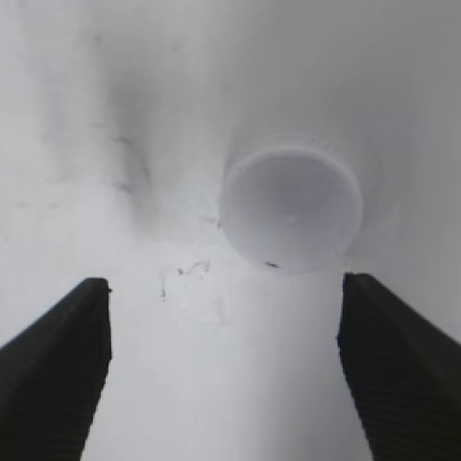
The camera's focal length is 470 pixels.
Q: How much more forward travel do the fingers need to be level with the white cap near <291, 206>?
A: Around 0.017 m forward.
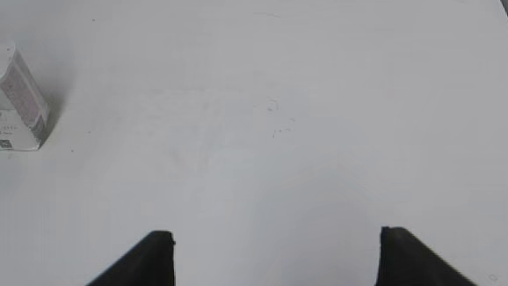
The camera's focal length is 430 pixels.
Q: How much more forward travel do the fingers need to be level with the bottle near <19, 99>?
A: Around 0.292 m forward.
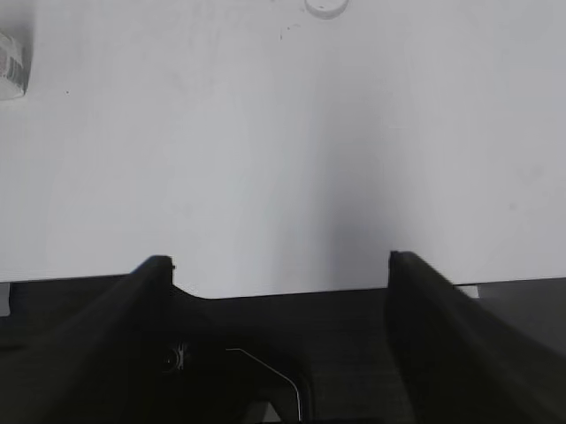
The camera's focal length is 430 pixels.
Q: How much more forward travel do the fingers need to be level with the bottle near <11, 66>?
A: Around 0.296 m forward.
